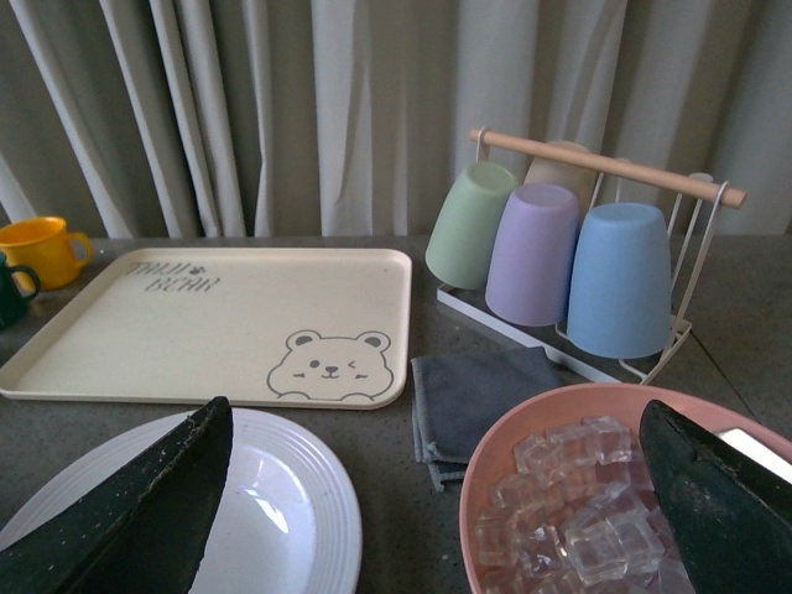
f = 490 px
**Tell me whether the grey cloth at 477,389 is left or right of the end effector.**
right

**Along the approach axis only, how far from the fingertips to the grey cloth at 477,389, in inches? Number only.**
9.7

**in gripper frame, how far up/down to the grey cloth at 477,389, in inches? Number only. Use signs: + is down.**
7.9

